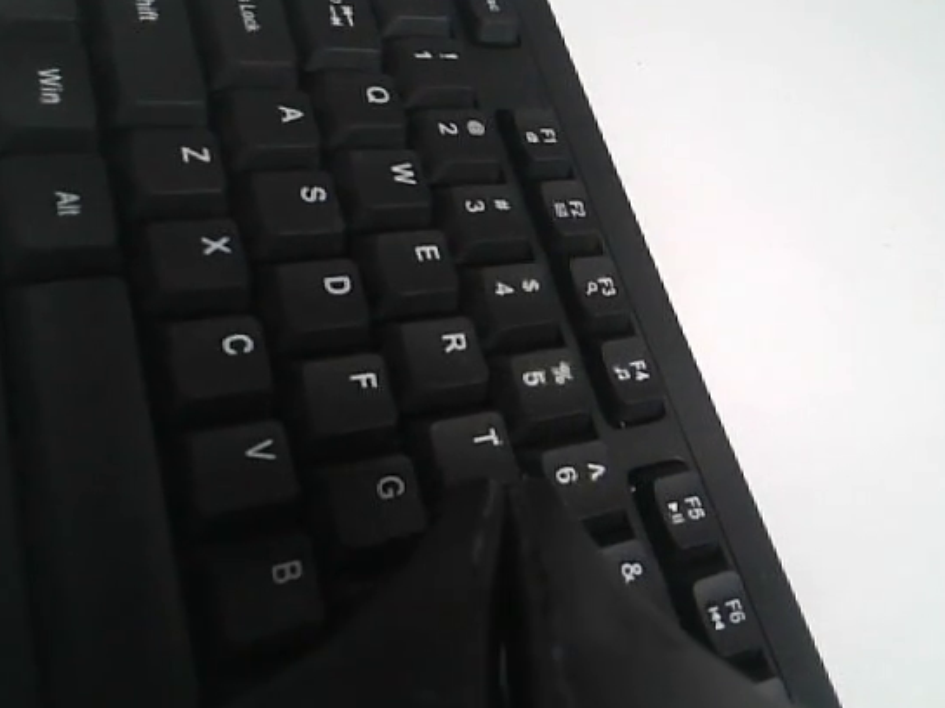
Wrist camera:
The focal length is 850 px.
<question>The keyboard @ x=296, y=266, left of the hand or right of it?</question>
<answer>left</answer>
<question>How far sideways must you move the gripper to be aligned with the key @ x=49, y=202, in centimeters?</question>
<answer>left 7.3 centimeters</answer>
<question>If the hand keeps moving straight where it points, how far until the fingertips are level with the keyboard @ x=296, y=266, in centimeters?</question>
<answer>~4.5 centimeters</answer>
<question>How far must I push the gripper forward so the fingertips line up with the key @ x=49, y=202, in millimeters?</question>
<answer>~38 millimeters</answer>
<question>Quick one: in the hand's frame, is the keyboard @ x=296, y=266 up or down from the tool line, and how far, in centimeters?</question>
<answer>up 3.4 centimeters</answer>
